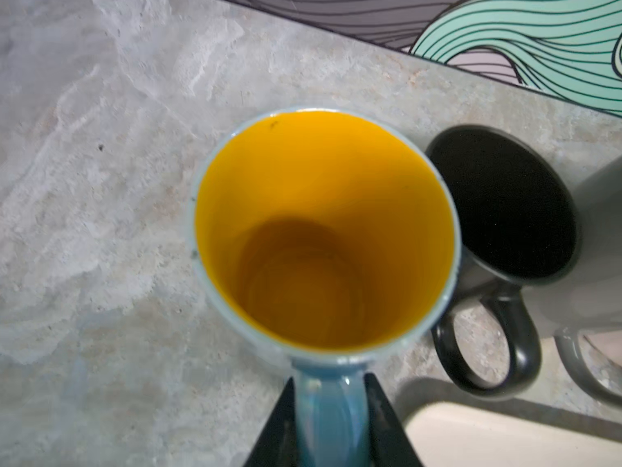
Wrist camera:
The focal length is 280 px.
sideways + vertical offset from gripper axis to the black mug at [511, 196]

right by 10.6 cm; up by 3.0 cm

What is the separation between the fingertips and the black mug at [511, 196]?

14.1 cm

